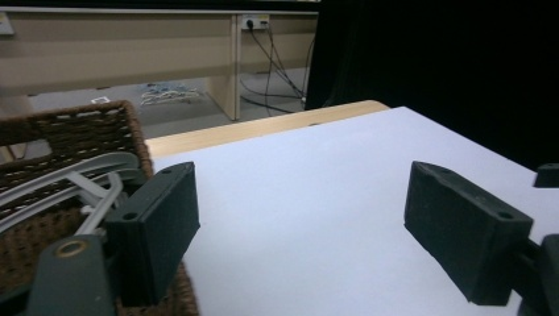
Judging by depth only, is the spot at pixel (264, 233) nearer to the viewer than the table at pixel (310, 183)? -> Yes.
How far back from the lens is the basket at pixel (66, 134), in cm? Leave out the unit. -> 31.9
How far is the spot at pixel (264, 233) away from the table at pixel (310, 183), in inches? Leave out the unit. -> 4.8
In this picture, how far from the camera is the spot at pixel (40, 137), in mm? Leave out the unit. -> 306
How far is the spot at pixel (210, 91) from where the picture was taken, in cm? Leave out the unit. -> 224.7
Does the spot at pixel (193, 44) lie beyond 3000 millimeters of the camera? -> No.
